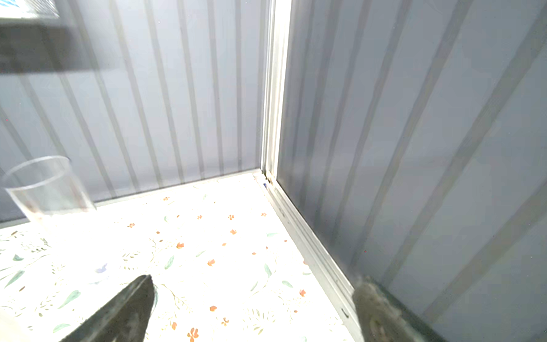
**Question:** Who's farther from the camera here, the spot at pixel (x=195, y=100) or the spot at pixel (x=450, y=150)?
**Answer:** the spot at pixel (x=195, y=100)

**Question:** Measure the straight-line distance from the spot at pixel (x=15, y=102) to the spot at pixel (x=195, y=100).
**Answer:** about 0.318m

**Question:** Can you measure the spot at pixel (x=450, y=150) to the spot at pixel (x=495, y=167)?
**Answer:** about 0.034m

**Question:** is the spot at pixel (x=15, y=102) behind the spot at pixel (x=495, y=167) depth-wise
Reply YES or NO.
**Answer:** YES

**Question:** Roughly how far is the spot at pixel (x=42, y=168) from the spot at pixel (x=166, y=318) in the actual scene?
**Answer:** about 0.248m

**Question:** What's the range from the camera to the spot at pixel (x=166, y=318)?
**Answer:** about 0.294m

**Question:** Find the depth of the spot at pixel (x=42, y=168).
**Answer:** about 0.168m

